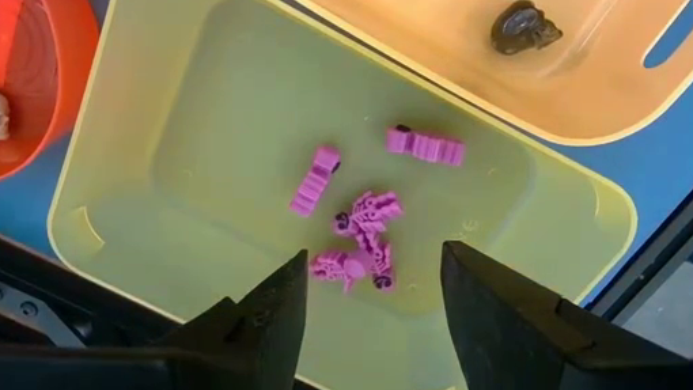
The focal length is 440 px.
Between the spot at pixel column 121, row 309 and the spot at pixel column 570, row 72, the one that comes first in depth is the spot at pixel column 570, row 72.
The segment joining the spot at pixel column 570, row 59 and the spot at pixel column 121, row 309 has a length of 261 mm.
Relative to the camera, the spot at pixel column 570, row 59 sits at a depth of 186 mm.
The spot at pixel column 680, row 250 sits 224 mm from the camera.
